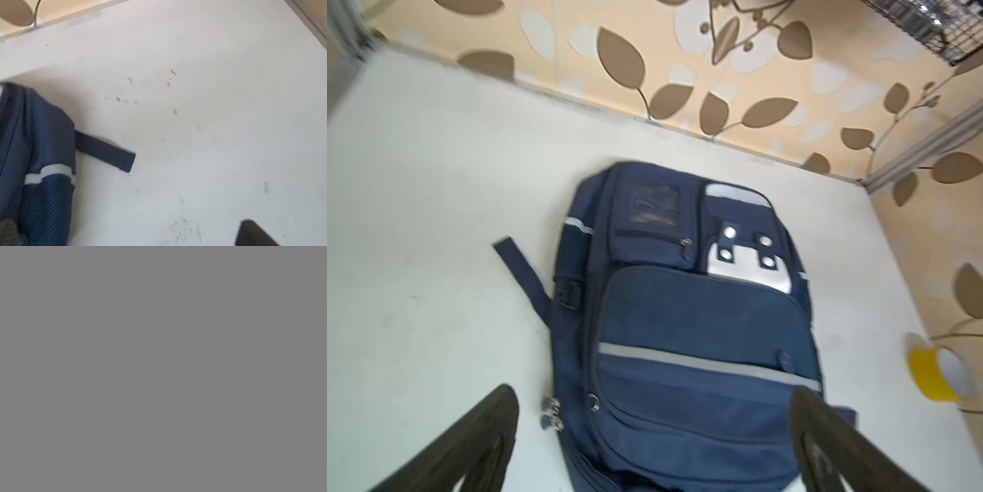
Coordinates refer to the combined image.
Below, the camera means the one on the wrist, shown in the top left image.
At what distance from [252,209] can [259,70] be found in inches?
7.75

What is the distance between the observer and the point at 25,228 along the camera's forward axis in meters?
0.26

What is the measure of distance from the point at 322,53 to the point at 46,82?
0.46 metres

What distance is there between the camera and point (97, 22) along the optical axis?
50.4 cm

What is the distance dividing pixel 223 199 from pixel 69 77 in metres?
0.31

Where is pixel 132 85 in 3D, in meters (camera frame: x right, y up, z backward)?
(-0.055, 0.060, -0.423)

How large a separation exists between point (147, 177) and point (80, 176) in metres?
0.10

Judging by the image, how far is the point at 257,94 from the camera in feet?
1.32

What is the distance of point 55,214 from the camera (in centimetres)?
26.5

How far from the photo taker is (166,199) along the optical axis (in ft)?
1.12

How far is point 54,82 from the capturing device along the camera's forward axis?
439 mm

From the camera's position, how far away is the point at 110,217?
1.099ft

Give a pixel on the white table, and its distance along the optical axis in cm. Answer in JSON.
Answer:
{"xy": [188, 104], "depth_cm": 40.2}

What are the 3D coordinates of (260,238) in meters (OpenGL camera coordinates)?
(0.031, -0.036, -0.098)

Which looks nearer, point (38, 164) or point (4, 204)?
point (4, 204)

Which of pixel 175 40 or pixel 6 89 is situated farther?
pixel 175 40

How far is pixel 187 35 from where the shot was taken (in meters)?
0.47
